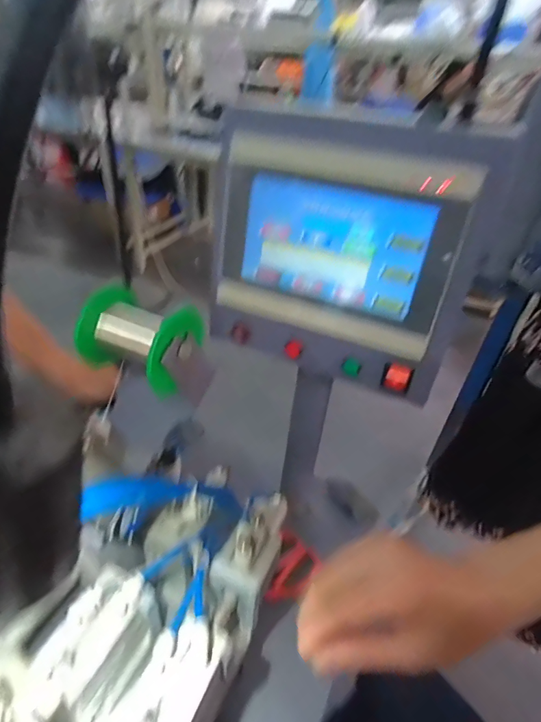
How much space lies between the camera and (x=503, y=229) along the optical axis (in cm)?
63.7

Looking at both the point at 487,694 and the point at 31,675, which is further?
the point at 487,694

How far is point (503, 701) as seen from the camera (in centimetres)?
96.5

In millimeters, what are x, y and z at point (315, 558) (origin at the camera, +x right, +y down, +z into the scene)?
(56, 247, 518)

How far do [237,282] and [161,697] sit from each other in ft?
1.067

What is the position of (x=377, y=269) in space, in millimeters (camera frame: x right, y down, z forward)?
(86, -73, 331)

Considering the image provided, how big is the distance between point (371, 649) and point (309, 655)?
0.036 m

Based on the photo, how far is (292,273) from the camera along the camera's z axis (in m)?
0.366

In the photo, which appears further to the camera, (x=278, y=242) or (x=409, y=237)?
(x=278, y=242)

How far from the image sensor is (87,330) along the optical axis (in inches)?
12.60

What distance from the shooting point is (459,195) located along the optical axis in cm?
28.6

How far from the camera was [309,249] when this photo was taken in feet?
1.151

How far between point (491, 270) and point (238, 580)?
0.628 m

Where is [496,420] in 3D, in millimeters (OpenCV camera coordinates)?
(479, 127, 879)

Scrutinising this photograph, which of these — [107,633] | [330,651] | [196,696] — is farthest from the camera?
[107,633]

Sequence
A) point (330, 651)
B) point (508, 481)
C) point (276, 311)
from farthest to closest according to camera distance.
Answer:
point (508, 481)
point (276, 311)
point (330, 651)

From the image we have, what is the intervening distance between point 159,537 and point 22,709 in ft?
0.451

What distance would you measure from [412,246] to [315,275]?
8.2 centimetres

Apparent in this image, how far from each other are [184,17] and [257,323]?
2471 millimetres

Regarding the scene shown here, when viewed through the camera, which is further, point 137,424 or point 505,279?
point 505,279

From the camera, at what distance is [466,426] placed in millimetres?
937

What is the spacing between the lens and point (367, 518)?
0.564 metres

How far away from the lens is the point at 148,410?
0.353 metres
